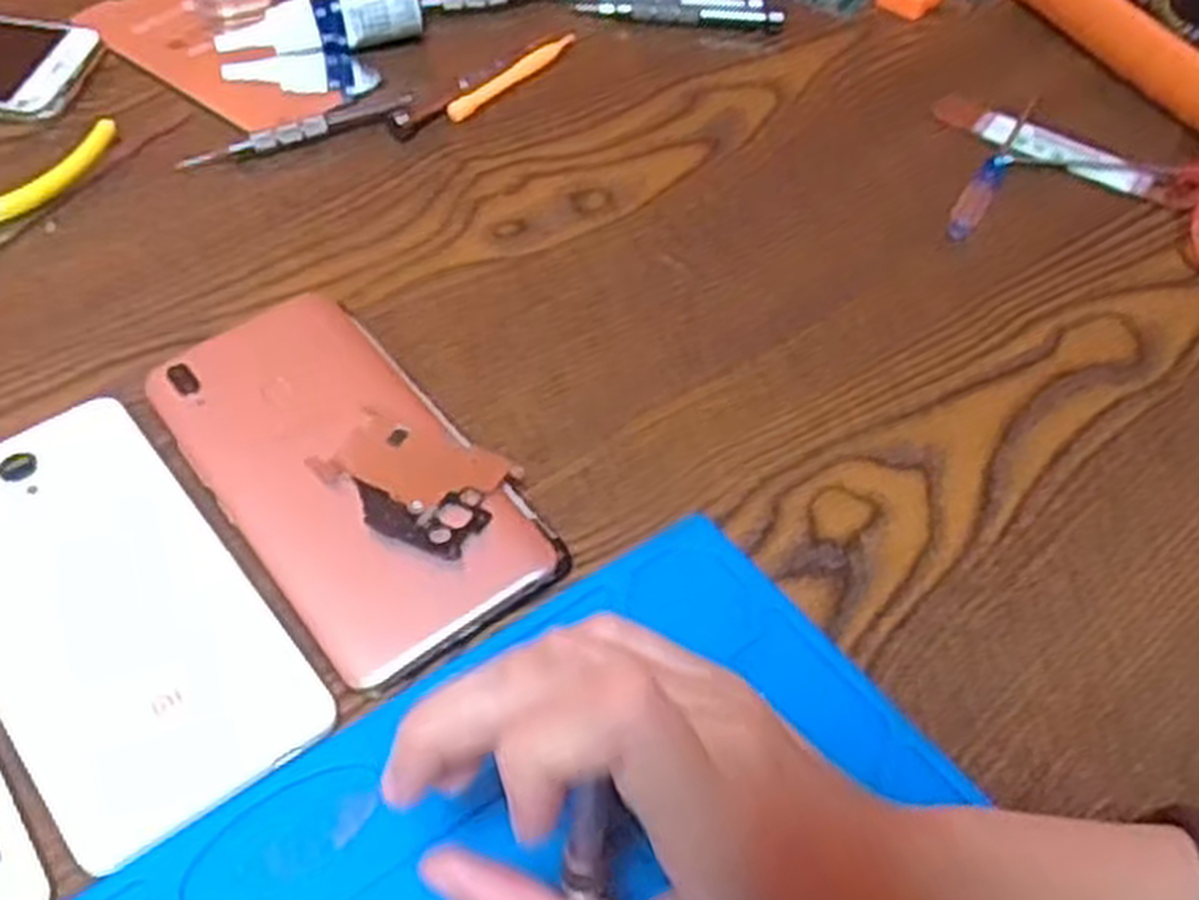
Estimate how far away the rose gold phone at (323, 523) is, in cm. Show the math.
Edge pixels: (248, 320), (473, 633)
Real span across the view: about 12.7 cm
Span in pixels = sqrt((473 - 248)^2 + (633 - 320)^2) = 385 px
Focal length: about 1160 px
Distance = focal length * real span / span in pixels = 1160 * 12.7 / 385 = 38.3 cm
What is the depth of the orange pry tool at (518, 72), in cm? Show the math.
Edge pixels: (448, 117), (575, 36)
Real span across the view: about 7.0 cm
Span in pixels = sqrt((575 - 448)^2 + (117 - 36)^2) = 151 px
Distance = focal length * real span / span in pixels = 1160 * 7.0 / 151 = 53.8 cm
